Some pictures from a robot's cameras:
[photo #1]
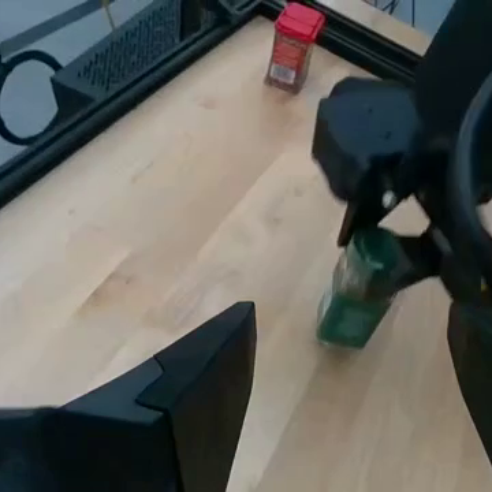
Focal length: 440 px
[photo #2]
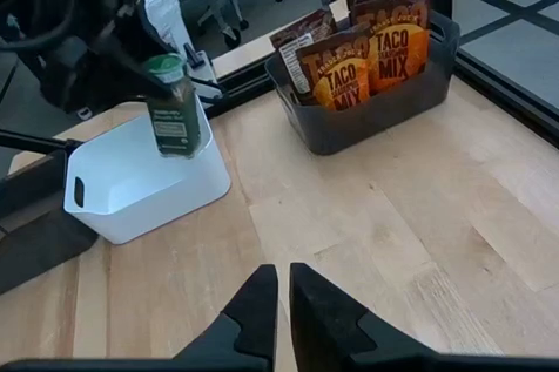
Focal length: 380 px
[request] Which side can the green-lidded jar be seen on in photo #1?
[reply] Right.
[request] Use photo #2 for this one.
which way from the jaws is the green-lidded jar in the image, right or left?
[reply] Left.
